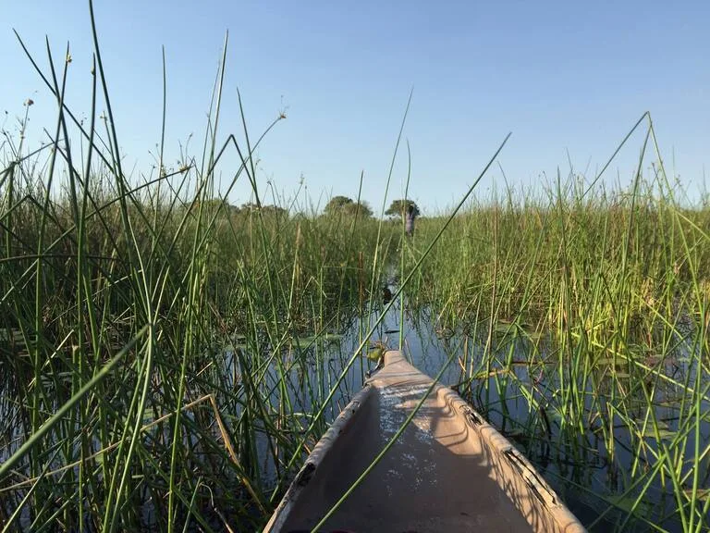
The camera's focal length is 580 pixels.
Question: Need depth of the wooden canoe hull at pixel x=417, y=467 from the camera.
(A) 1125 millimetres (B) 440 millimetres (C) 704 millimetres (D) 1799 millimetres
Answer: A

